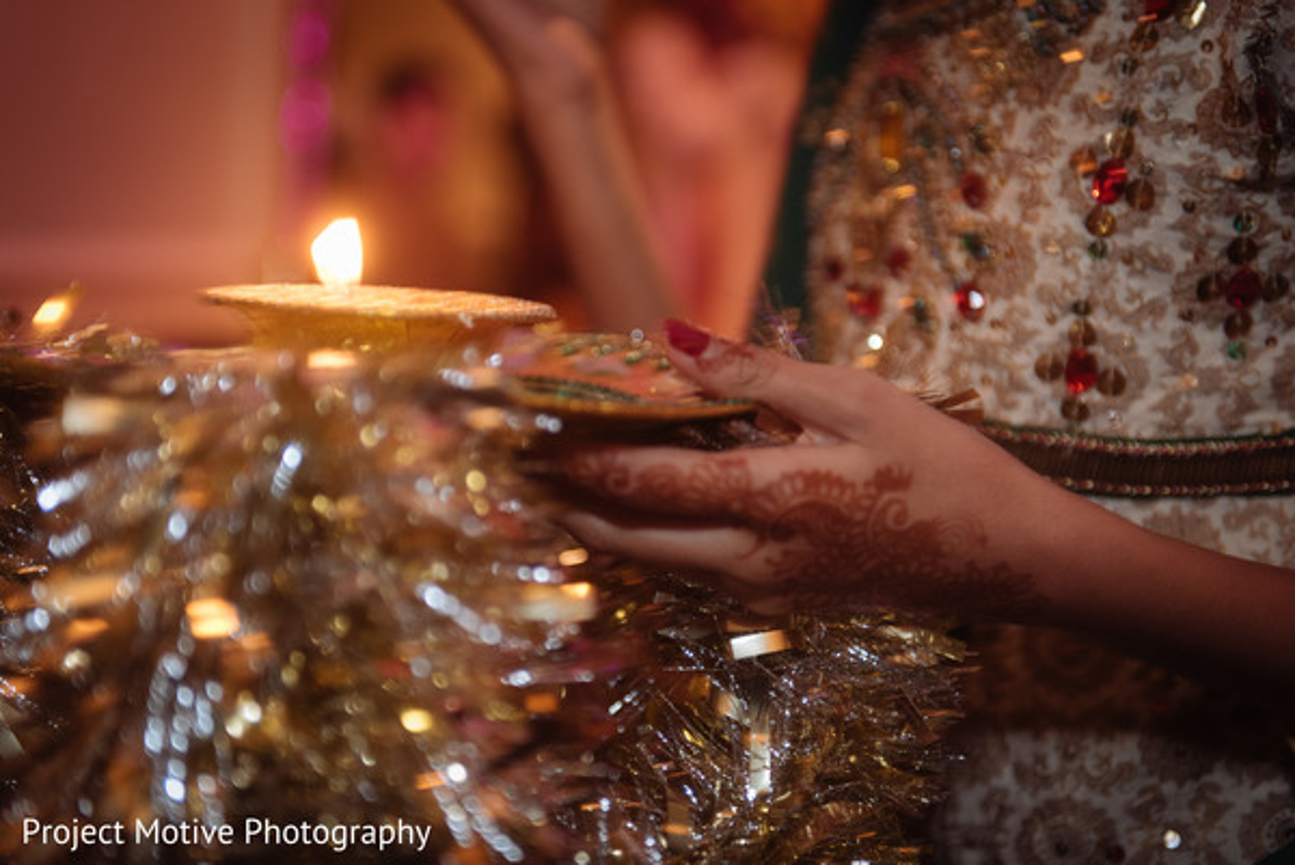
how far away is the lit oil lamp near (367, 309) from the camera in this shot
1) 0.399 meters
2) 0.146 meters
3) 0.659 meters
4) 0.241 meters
1
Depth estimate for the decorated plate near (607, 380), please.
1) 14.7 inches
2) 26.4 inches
1
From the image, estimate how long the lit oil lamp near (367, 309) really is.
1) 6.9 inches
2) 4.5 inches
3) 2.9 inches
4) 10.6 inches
2
